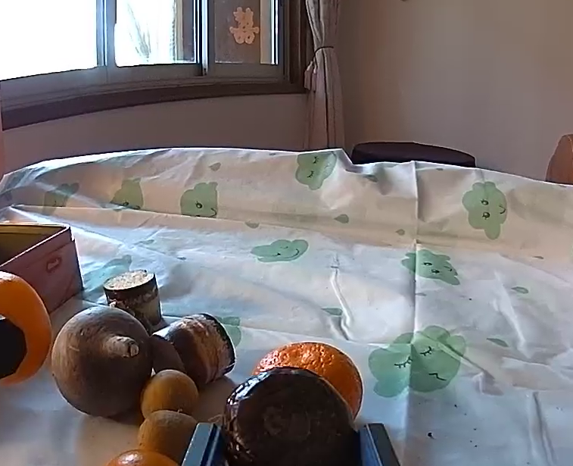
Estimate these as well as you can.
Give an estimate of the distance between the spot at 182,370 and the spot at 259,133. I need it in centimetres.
206.8 centimetres

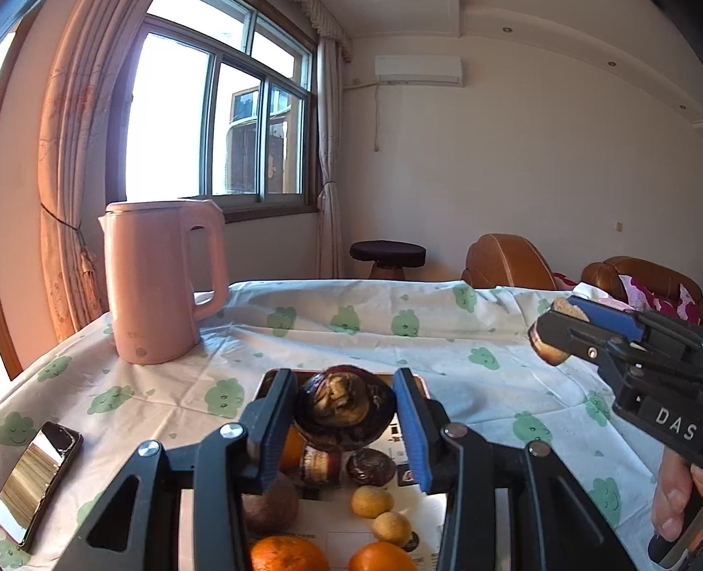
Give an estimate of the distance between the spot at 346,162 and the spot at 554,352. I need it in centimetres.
265.5 centimetres

